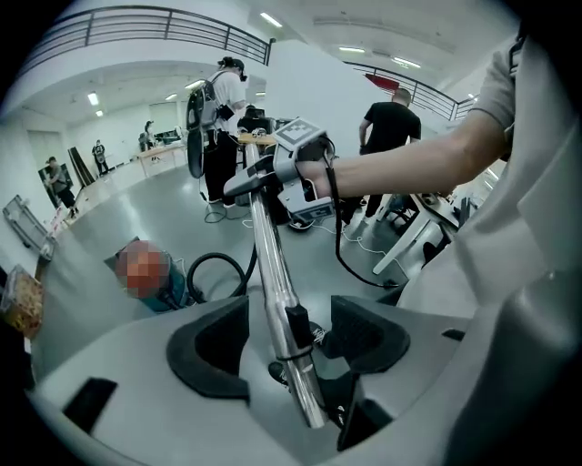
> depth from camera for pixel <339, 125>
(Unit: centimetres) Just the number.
287.7
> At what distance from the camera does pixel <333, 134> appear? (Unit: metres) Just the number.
3.060
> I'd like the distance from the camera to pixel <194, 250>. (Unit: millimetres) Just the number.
1073
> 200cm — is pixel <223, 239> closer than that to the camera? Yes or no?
Yes
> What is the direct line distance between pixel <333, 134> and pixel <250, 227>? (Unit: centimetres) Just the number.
334.0
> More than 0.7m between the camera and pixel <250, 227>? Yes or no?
Yes
